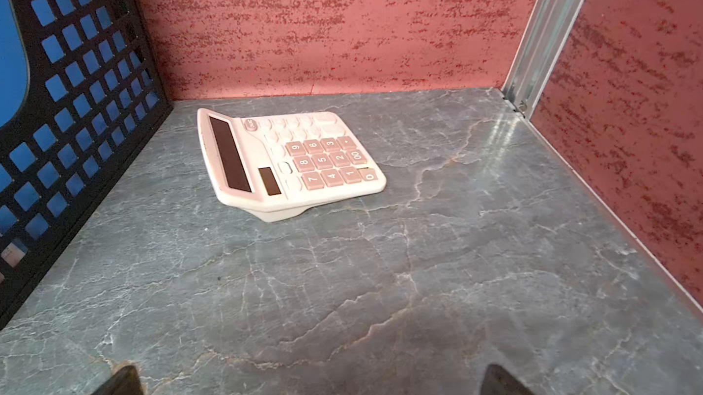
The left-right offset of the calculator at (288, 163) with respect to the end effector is 2.4 cm left.
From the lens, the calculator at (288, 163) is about 28.3 cm away.
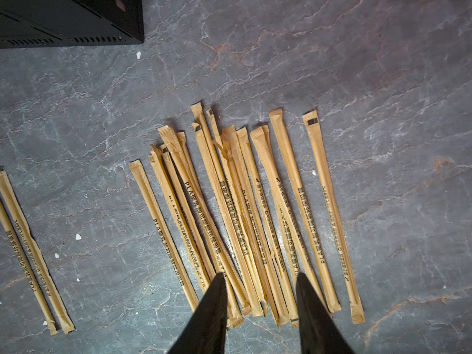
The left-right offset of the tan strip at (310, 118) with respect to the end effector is 5.0 cm right.
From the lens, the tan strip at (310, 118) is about 21.4 cm away.
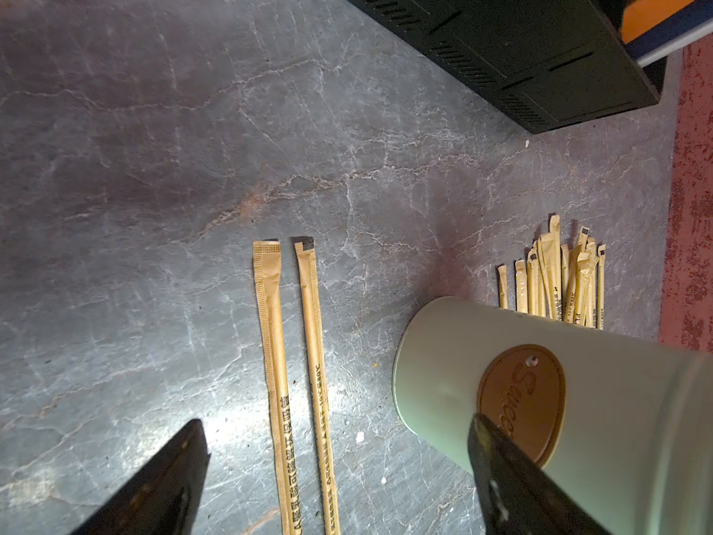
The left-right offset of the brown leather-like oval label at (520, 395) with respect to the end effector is 9.1 cm right.
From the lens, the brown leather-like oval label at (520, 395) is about 15.4 cm away.
